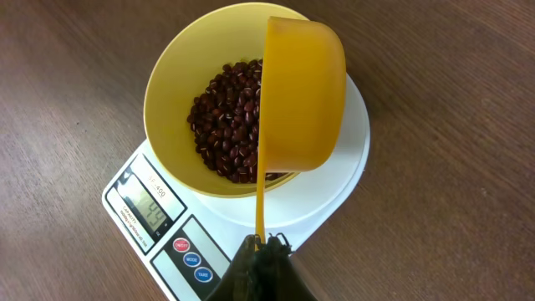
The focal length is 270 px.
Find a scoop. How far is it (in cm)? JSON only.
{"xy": [303, 72], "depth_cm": 10.1}
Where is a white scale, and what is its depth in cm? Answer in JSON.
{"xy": [185, 228], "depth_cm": 21.3}
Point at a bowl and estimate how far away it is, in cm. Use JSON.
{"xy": [221, 40], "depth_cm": 18.5}
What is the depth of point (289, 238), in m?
0.194
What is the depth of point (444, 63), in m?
0.218
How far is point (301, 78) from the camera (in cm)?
10.1
